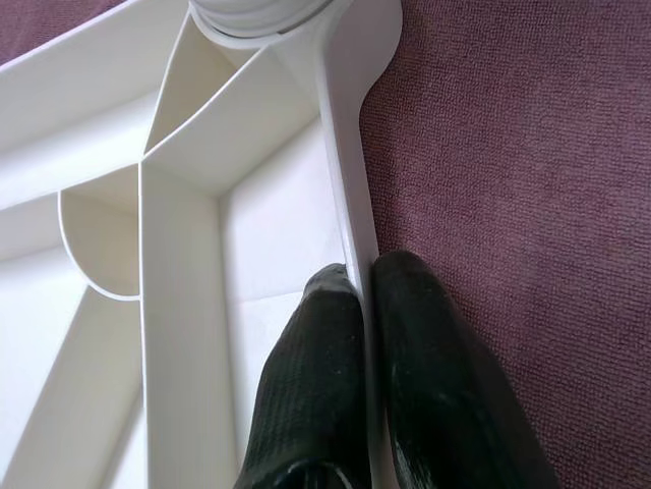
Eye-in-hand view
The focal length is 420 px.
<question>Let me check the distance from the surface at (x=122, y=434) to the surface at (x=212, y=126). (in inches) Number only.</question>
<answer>4.5</answer>
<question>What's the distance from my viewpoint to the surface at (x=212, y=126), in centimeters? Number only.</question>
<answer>12.1</answer>
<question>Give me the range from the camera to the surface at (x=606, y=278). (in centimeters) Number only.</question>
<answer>9.0</answer>
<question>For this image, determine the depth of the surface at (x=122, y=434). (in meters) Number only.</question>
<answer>0.149</answer>
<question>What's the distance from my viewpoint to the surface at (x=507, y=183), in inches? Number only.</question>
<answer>4.1</answer>
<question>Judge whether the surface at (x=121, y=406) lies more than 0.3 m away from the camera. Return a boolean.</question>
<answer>False</answer>
